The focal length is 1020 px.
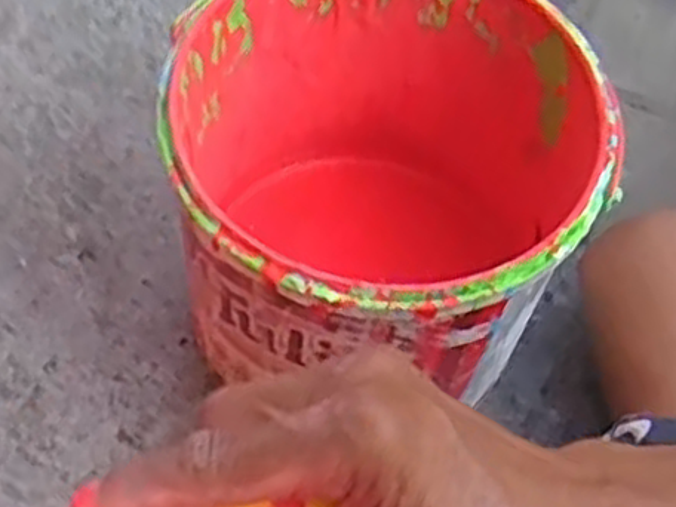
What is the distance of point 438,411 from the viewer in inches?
10.07

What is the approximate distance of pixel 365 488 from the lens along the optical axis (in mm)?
242

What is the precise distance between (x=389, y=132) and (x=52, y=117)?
217 mm

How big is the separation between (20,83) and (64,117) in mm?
42

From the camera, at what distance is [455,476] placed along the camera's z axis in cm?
24.6

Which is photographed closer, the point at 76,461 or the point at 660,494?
the point at 660,494

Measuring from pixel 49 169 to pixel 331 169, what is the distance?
0.172m

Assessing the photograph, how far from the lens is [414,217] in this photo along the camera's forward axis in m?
0.603

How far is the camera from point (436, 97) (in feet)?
1.786

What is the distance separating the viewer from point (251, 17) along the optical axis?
1.563 feet

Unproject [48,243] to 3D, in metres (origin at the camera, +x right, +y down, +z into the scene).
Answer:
(-0.169, -0.006, 0.593)

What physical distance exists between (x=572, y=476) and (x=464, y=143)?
1.046 feet

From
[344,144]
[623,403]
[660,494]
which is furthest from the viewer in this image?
[344,144]

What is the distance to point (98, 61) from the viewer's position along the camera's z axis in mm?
669

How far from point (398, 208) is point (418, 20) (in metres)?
0.134

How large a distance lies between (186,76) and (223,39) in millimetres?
30

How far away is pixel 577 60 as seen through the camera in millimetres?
449

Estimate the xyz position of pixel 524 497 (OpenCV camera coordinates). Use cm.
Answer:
(4.7, 6.1, 25.6)

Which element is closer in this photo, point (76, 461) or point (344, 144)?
point (76, 461)

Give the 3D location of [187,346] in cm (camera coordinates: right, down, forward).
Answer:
(-8.4, 5.2, 56.7)

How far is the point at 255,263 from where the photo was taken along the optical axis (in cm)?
37.8

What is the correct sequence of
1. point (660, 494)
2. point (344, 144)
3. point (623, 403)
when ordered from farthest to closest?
point (344, 144), point (623, 403), point (660, 494)
